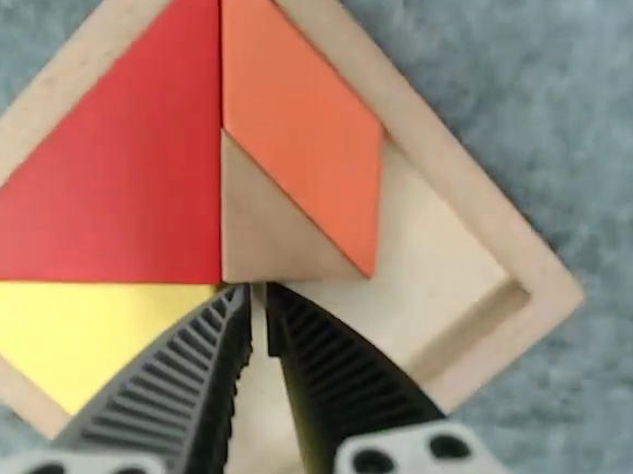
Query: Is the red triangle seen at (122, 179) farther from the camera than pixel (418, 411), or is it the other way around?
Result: red triangle seen at (122, 179)
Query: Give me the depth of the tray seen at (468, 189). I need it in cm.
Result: 11.5
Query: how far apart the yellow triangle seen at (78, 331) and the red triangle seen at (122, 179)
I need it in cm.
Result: 4.0
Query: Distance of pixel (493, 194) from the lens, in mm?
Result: 115
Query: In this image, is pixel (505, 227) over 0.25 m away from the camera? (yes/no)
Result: no
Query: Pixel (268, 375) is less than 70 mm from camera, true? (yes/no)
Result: no
